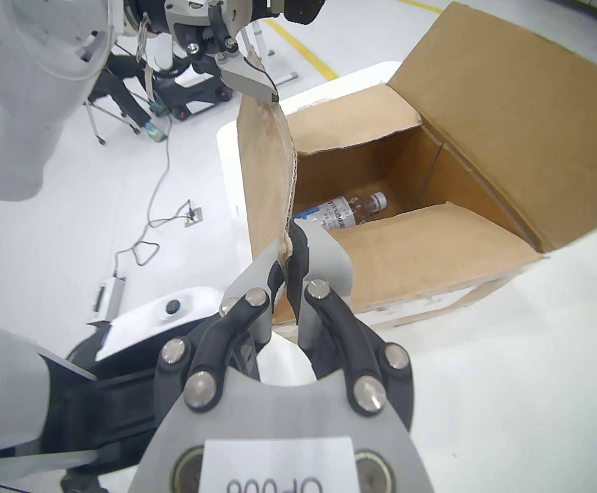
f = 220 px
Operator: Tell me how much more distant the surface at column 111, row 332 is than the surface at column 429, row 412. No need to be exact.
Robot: 49 cm.
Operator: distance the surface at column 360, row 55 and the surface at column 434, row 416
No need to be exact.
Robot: 249 cm.
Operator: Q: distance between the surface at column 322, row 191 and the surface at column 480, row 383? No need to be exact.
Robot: 35 cm.
